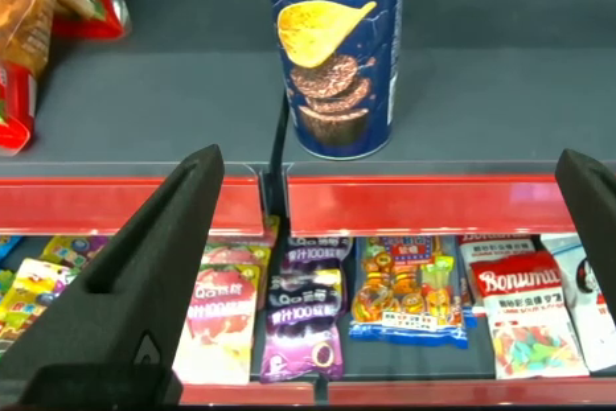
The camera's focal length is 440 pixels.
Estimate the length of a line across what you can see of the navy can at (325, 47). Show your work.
True size ≈ 6.5 cm
Edges: (279, 47), (398, 47)
Apparent size = 398 - 279 = 119 px
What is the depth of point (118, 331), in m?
0.068
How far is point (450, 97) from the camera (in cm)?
32.4
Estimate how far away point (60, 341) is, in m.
0.065
